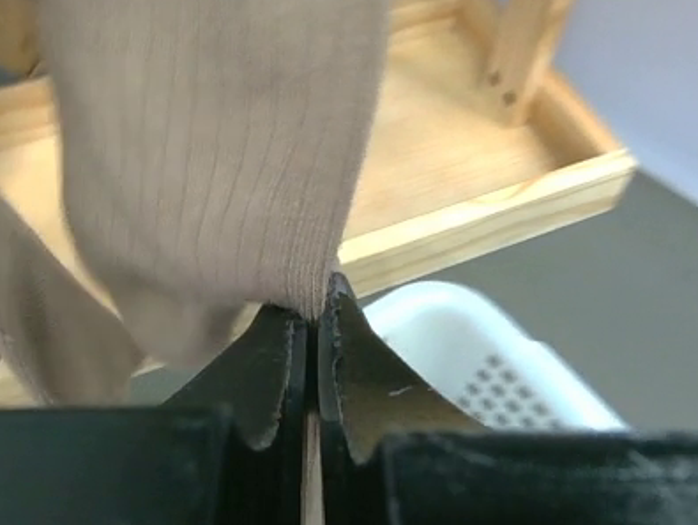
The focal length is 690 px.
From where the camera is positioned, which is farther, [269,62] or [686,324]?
[686,324]

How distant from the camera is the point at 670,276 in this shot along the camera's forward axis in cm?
49.5

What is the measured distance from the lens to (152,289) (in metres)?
0.135

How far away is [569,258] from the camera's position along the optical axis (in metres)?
0.497

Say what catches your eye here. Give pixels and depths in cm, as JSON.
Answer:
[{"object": "beige sock", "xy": [202, 41], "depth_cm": 10.7}]

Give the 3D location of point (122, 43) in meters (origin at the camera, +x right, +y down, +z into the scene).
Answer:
(-0.038, -0.036, 0.110)

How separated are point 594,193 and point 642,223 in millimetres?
54

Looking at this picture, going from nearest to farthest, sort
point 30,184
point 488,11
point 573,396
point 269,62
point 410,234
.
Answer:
point 269,62 < point 573,396 < point 410,234 < point 30,184 < point 488,11

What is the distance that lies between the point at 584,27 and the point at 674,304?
233 mm

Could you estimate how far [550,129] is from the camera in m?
0.536

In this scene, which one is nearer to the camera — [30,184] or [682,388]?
[682,388]

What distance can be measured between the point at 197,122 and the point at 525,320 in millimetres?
389

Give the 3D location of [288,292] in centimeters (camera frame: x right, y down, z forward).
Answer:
(-1.1, 0.5, 12.3)

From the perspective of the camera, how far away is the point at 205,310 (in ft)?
0.435

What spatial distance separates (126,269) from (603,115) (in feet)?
1.777

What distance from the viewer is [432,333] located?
1.201 feet

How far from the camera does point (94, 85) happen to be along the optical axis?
115 mm

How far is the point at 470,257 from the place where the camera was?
1.613 ft
